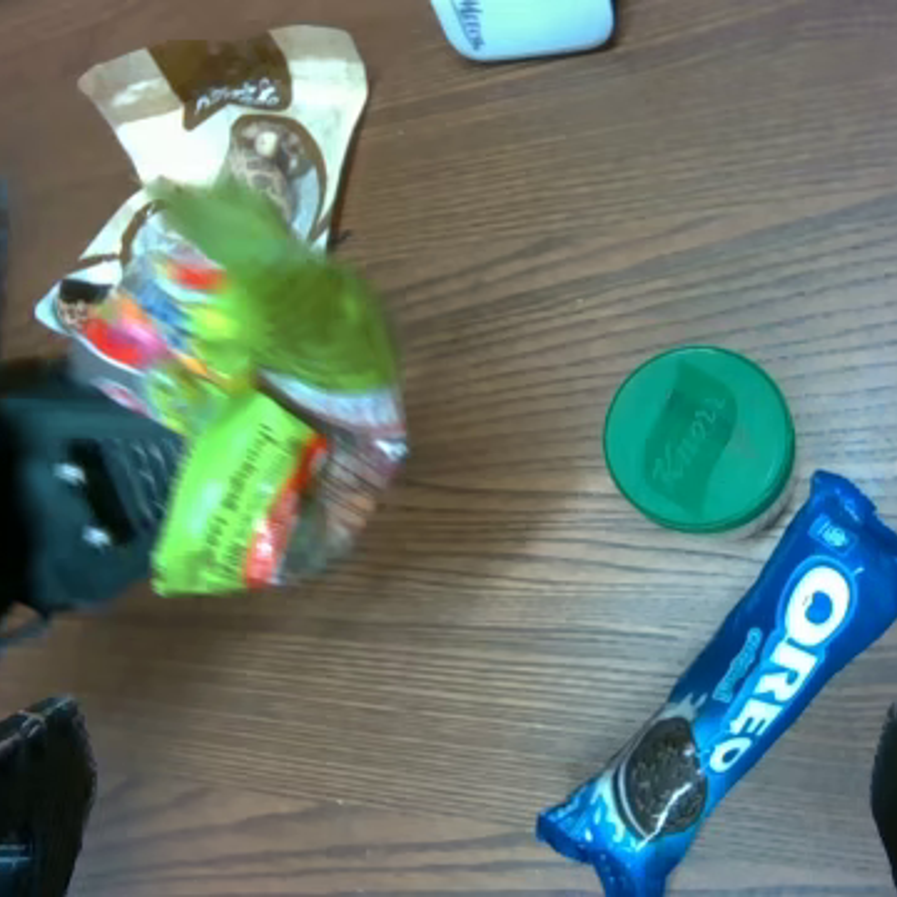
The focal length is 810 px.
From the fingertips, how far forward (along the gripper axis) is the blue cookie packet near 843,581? 7.1 in
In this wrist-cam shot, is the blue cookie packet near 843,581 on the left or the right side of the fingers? right
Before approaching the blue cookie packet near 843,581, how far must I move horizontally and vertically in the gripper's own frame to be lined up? right by 5.3 in, down by 3.9 in
